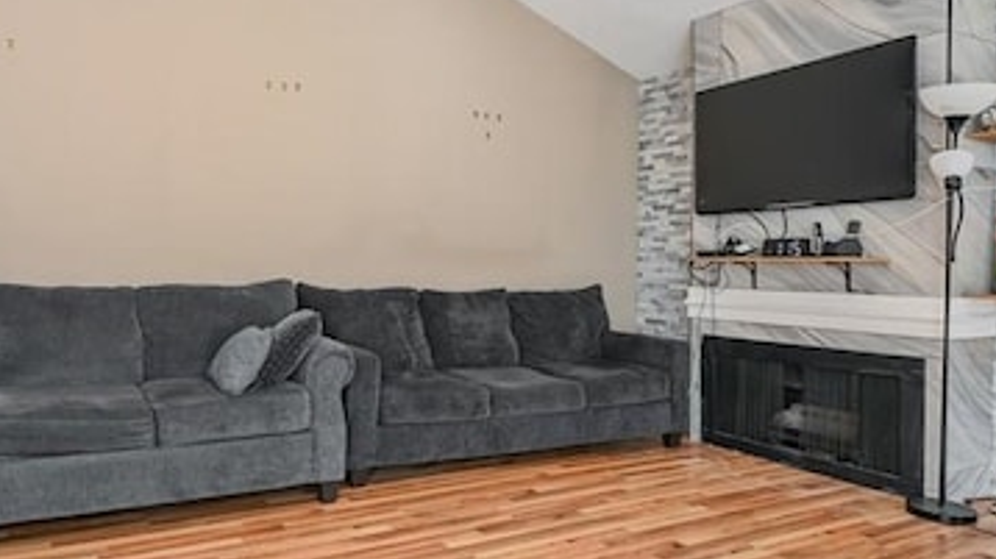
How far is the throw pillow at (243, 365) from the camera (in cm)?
315.6
